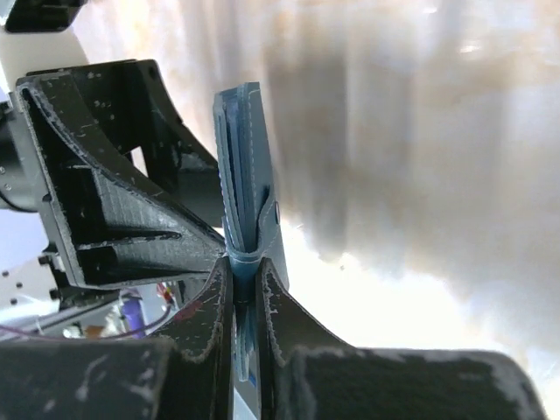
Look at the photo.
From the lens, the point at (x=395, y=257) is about 6.6 inches away.
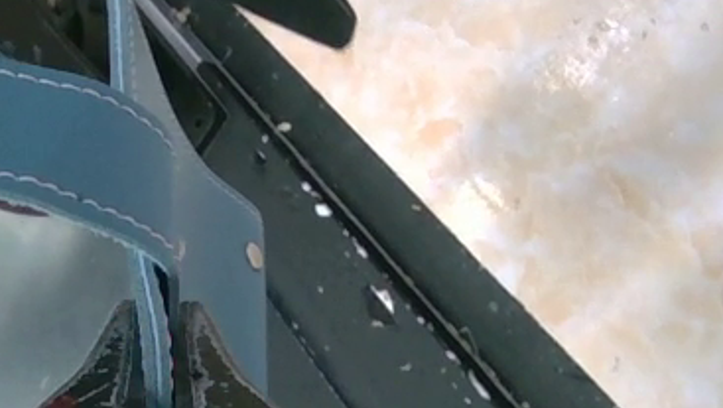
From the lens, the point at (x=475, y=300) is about 16.5 inches away.
